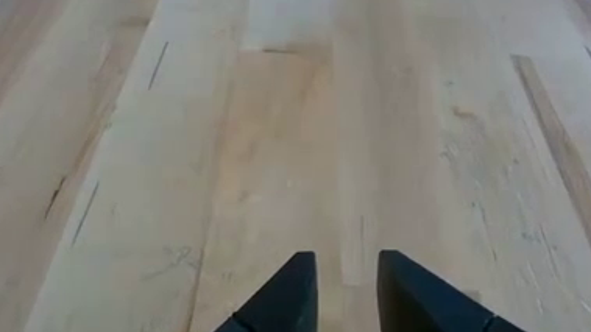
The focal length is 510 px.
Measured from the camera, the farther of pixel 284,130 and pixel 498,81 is pixel 498,81.
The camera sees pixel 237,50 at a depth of 9 in.
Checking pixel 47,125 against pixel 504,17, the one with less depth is pixel 47,125.
